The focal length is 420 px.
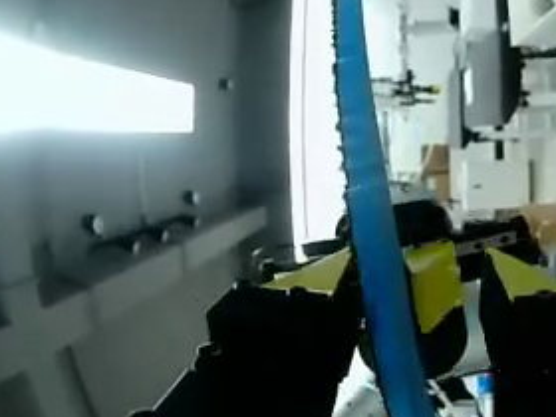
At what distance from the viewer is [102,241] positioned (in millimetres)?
3091

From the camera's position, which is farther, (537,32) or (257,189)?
(257,189)

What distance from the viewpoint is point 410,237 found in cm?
21.9

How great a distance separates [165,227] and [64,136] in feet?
4.276

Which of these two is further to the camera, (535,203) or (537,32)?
(535,203)

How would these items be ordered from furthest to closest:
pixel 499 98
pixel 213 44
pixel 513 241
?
pixel 213 44
pixel 499 98
pixel 513 241

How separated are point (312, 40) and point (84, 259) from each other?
11.310ft

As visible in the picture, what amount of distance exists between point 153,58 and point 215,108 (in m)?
1.173

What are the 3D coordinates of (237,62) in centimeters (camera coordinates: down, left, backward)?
(-171.4, 55.0, -491.2)

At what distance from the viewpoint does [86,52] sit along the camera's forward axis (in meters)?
2.743

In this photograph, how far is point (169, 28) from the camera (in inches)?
142.94

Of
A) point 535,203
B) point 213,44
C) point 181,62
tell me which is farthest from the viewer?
point 213,44

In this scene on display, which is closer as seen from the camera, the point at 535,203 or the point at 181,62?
the point at 535,203

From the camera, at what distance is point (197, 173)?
4.343 m

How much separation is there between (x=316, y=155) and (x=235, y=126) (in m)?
1.047

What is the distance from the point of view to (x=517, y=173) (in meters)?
3.258

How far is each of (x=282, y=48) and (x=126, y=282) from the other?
128.11 inches

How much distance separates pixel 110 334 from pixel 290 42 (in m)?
3.660

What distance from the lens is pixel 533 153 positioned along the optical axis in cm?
314.1

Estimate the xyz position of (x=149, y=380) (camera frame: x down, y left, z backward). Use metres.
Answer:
(1.563, 1.247, -3.480)

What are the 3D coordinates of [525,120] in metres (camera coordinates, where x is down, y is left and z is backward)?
(-0.675, -2.001, -2.939)

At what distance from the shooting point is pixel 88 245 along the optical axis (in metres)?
2.942

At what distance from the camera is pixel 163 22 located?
11.548ft
